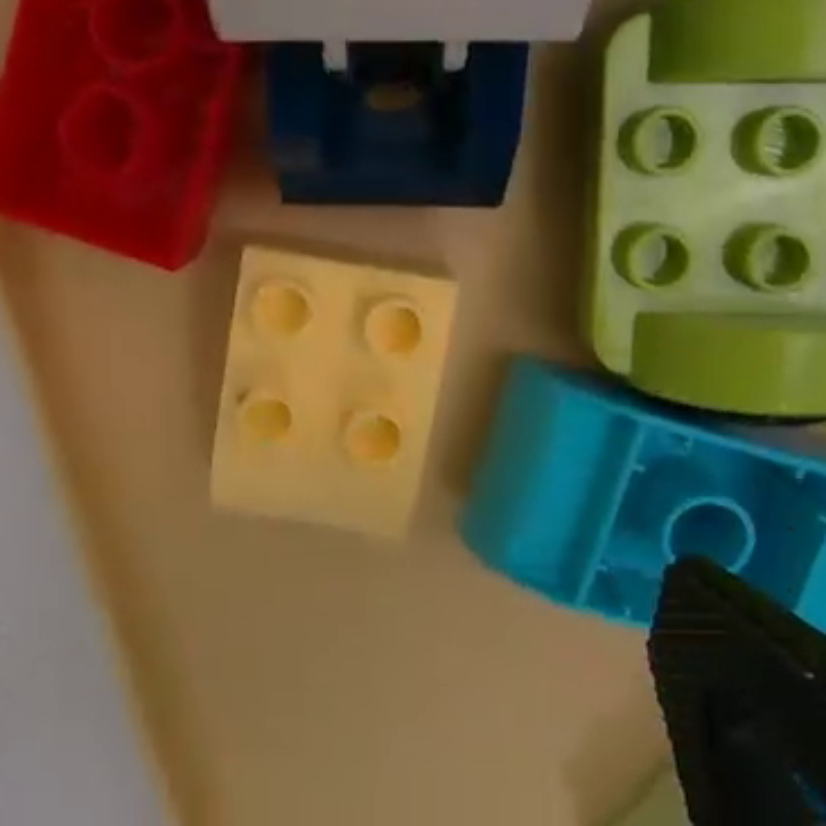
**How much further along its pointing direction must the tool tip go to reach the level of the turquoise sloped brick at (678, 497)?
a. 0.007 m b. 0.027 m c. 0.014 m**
b.

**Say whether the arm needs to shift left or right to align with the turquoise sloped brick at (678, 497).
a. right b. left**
a.

